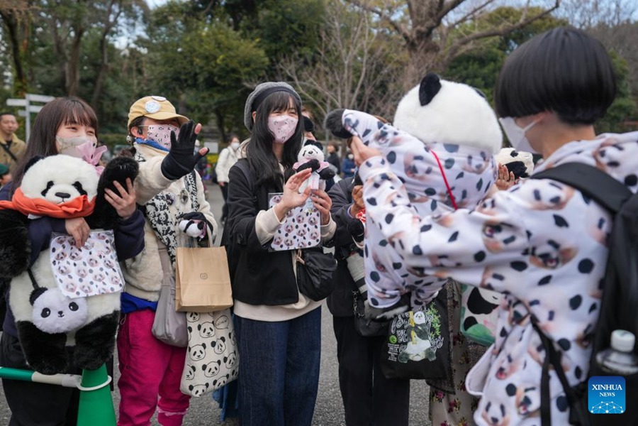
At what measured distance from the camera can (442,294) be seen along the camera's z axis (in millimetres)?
2537

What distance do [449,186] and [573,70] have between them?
40cm

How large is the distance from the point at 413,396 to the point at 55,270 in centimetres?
261

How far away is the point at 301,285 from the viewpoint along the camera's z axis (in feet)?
8.14

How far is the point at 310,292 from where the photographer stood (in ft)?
8.13

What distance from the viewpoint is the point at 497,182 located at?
2.35 meters

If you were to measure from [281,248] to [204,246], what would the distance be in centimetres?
44

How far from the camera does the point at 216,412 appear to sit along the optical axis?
345cm

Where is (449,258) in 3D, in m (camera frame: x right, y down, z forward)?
(0.31, 0.11, 1.23)

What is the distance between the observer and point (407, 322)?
2.49m

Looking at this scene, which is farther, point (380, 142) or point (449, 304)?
point (449, 304)

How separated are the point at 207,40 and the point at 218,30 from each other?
0.58 metres

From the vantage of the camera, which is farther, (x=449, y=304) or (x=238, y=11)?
(x=238, y=11)

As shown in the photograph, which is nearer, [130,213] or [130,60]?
[130,213]

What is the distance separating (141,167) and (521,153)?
190cm

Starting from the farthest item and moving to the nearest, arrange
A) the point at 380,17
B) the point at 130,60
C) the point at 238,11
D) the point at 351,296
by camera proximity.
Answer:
the point at 130,60
the point at 238,11
the point at 380,17
the point at 351,296

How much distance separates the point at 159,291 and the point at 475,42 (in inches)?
624

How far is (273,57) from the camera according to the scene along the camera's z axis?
19.3 metres

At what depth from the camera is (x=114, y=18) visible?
22.7 metres

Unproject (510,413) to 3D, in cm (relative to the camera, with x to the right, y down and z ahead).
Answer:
(45, 47, 124)

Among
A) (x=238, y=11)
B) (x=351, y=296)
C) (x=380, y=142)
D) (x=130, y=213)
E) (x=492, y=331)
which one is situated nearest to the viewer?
(x=380, y=142)

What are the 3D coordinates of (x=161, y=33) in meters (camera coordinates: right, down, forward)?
(-6.80, -7.75, 22.78)

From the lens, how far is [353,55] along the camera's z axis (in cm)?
1260
